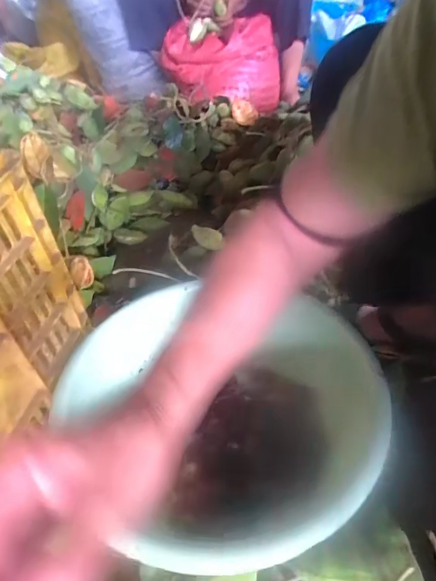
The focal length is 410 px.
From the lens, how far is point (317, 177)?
0.294 metres

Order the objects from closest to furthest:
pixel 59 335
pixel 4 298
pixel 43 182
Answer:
pixel 4 298 < pixel 59 335 < pixel 43 182

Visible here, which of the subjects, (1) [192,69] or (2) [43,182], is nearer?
(2) [43,182]

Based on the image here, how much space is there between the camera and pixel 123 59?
1.426m

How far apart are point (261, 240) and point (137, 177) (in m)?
0.661

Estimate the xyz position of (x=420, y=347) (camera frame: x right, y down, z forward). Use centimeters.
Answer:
(28.7, 8.0, 58.1)

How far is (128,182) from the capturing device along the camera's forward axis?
932mm

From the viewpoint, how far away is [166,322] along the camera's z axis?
0.603 m

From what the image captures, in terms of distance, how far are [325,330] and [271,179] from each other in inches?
17.09

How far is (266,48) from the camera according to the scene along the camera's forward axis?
4.281 feet

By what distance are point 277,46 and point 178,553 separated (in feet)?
4.998

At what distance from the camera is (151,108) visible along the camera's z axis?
3.155ft

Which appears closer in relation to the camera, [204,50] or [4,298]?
[4,298]

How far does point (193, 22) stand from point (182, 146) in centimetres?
63.3

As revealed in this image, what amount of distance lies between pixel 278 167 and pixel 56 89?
0.551 meters

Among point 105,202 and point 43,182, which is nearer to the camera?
point 43,182

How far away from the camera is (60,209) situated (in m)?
0.836

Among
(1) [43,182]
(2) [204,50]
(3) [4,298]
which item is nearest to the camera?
(3) [4,298]

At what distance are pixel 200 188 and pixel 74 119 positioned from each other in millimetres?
353

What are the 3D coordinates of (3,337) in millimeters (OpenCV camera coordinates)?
(-230, 50, 442)

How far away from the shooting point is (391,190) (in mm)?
268

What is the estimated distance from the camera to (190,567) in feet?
1.111

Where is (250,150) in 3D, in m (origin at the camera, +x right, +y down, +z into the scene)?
(0.074, -0.322, 0.947)
